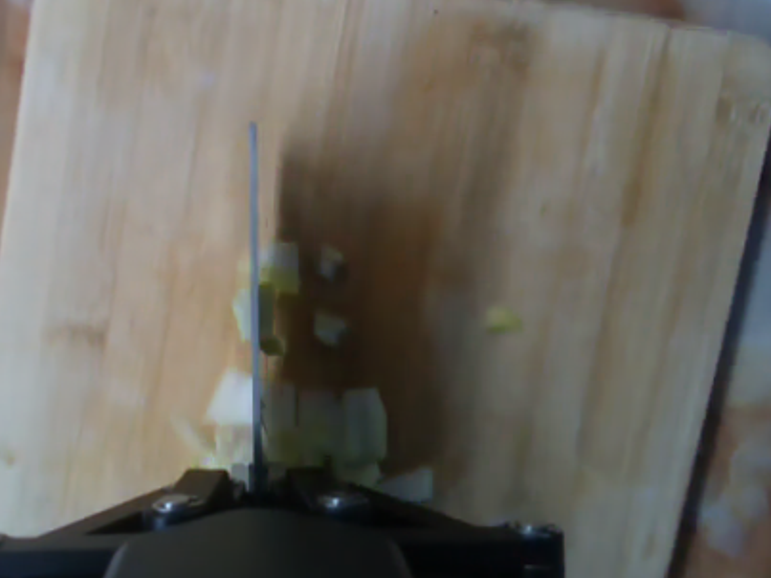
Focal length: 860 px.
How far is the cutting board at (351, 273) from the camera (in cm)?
27.8
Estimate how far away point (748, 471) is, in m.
0.30
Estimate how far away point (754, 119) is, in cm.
27.3
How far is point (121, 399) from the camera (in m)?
0.29
